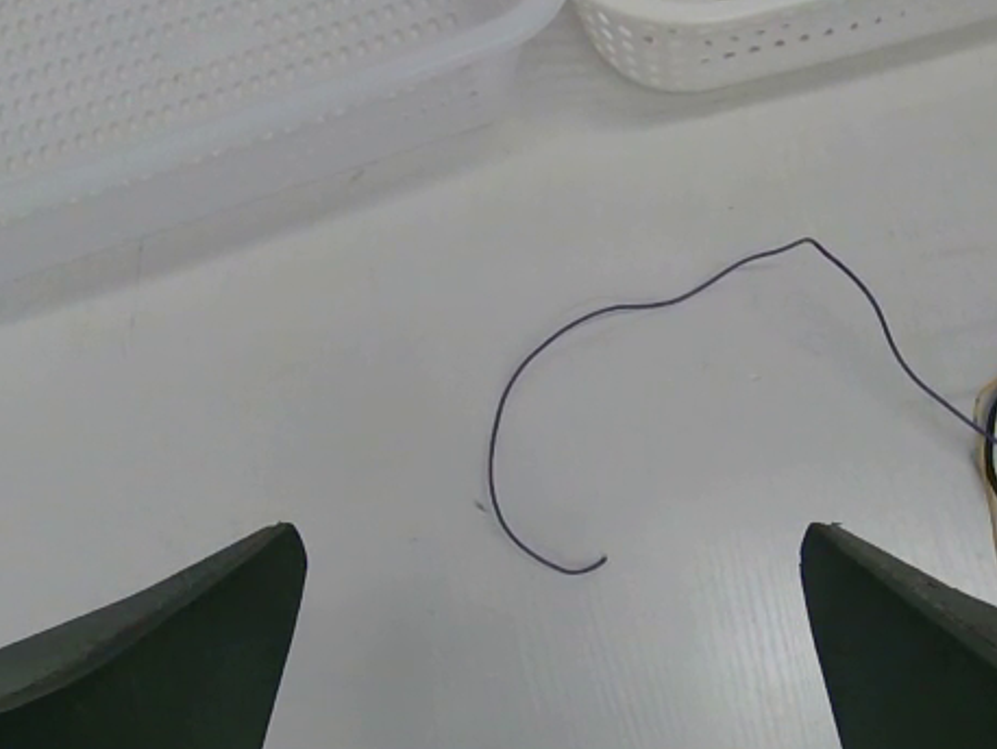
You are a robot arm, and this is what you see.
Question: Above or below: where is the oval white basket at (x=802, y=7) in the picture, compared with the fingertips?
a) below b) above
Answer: b

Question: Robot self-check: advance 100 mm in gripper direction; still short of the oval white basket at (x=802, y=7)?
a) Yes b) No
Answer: a

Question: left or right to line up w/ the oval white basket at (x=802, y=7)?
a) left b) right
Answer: b

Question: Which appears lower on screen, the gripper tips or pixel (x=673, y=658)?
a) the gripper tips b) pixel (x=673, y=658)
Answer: b

